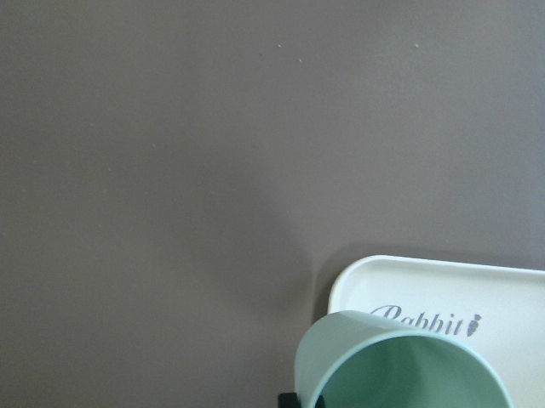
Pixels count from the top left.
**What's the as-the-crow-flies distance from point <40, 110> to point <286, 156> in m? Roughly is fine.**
0.16

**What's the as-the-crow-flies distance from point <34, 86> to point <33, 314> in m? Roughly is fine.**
0.15

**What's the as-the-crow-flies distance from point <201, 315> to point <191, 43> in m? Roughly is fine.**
0.18

